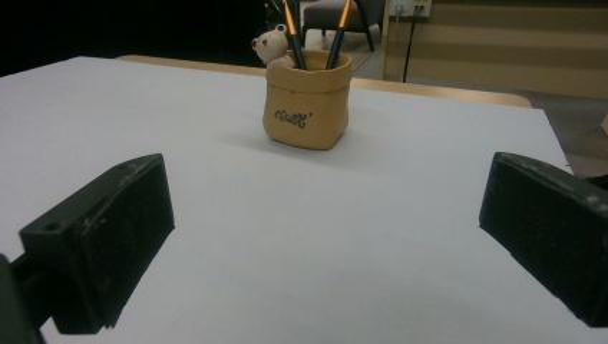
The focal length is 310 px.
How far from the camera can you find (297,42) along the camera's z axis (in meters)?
0.303

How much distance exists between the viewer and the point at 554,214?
0.214ft

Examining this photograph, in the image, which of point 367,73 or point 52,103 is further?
point 367,73

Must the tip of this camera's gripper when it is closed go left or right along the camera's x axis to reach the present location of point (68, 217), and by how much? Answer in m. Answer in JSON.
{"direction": "left", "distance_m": 0.052}

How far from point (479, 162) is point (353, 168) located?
10.7 cm

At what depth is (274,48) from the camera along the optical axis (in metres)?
0.262

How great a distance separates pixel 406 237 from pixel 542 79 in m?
1.484

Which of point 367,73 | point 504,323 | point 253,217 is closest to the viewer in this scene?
point 504,323

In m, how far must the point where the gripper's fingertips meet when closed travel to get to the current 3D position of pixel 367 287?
0.085

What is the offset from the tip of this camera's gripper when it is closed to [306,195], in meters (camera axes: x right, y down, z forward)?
(-0.007, 0.009, 0.129)

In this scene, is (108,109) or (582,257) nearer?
(582,257)

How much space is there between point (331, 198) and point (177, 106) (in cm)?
27.0

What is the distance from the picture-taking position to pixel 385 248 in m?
0.193

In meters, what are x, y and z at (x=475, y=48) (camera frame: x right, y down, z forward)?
(0.745, -0.539, 1.335)

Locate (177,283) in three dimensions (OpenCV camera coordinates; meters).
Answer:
(-0.074, 0.065, 0.182)

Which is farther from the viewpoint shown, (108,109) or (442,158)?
(108,109)

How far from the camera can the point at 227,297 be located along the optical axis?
17.2cm

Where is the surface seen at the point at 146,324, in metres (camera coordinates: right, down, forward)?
(-0.082, 0.079, 0.161)

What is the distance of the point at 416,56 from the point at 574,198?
1.588 meters

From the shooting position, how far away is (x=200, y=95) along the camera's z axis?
435mm

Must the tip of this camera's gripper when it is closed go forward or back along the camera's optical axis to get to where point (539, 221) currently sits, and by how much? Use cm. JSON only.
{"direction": "back", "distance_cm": 4.4}

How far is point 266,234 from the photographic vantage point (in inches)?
8.24

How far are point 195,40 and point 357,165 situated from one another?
58.35 inches

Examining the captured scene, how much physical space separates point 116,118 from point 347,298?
358 millimetres

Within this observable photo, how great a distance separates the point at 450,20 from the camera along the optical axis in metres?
1.325

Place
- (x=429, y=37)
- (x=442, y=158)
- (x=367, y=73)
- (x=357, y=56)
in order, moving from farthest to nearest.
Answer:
(x=357, y=56), (x=367, y=73), (x=429, y=37), (x=442, y=158)

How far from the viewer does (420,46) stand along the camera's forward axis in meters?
1.435
